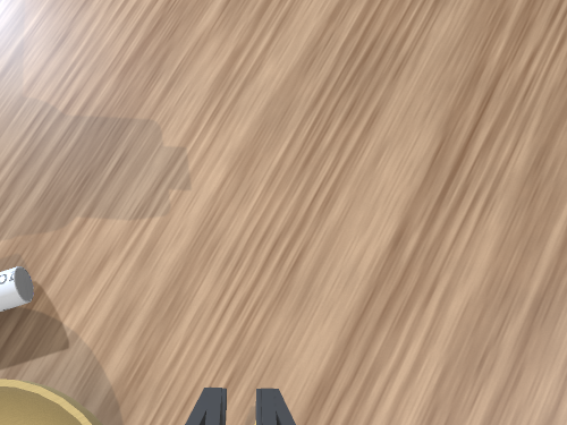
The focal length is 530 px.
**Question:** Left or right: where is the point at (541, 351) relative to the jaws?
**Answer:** The point at (541, 351)? right.

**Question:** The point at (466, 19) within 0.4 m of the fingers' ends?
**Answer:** Yes

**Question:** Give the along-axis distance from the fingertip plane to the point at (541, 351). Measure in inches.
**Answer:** I'd say 4.8 in.

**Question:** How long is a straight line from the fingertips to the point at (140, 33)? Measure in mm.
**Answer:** 271 mm from the fingertips.

